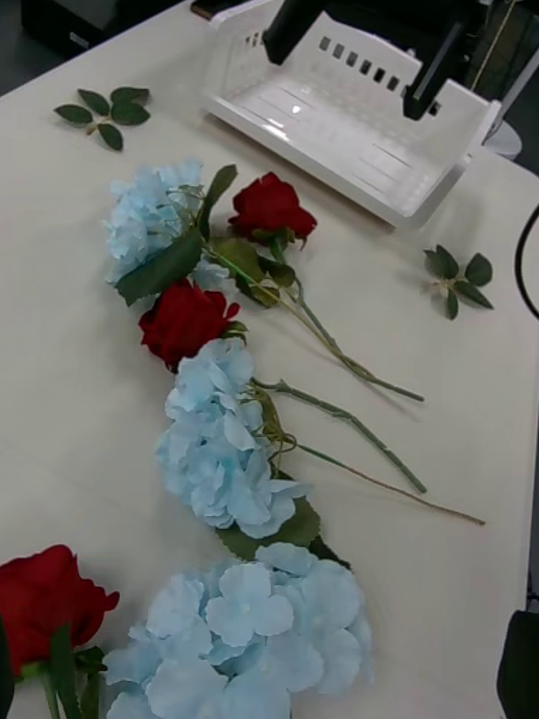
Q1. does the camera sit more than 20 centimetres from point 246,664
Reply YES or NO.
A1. YES

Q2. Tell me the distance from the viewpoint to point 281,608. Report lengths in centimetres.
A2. Looks like 30.9 centimetres.

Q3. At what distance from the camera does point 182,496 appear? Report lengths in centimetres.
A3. I'd estimate 40.2 centimetres.

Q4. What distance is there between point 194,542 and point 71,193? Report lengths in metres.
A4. It comes to 0.393 metres.

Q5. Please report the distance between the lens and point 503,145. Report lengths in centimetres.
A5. 243.1 centimetres.

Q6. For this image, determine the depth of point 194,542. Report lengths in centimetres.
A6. Roughly 41.7 centimetres.

